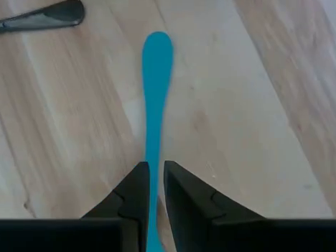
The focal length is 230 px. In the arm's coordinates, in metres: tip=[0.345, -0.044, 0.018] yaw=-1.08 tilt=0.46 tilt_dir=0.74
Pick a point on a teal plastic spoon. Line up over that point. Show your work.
Teal plastic spoon: at (154, 107)
Going straight down, the gripper lands at: (161, 168)
Gap right in the image: about -0.004 m
Gap up in the image: about 0.036 m
Image right, in the arm's axes = (cos(yaw), sin(yaw)) = (cos(-1.08), sin(-1.08)) = (0.471, -0.882)
Image up, in the arm's axes = (-sin(yaw), cos(yaw)) = (0.882, 0.471)
Move = gap right * image right + gap up * image up = -0.004 * (0.471, -0.882) + 0.036 * (0.882, 0.471) = (0.030, 0.020) m
New position = tip + move = (0.345, -0.044) + (0.030, 0.020) = (0.375, -0.024) m
Distance to move = sqrt(0.030^2 + 0.020^2) = 0.036 m
Lined up before the move (within 0.02 m)? 0.036 >= 0.02, so no
